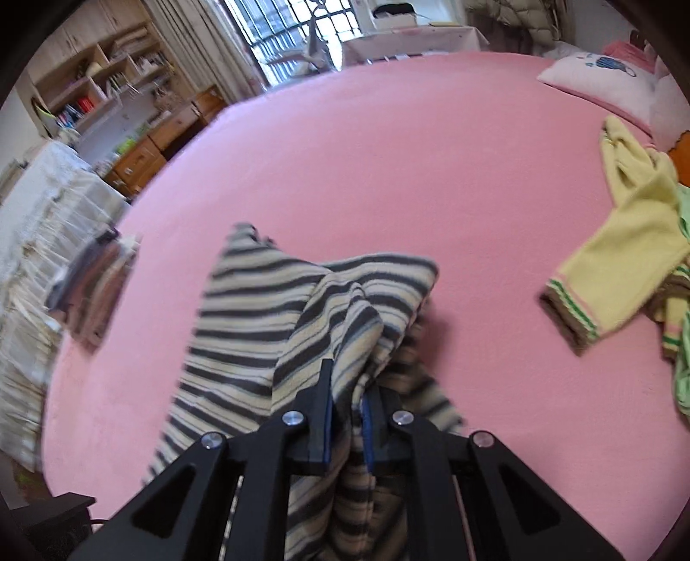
Pixel x=137, y=323: more than 13 cm from the lens or not? (Y/N)
=> Y
How far does the camera sit from pixel x=307, y=426? Reply in plain English.
=> Around 7.6 cm.
What's the depth of pixel x=532, y=168 in this frame? Reply in plain English.
=> Roughly 23.1 cm from the viewpoint.
Report the depth value at pixel x=238, y=441. Reply in plain English.
=> Somewhere near 6.7 cm.
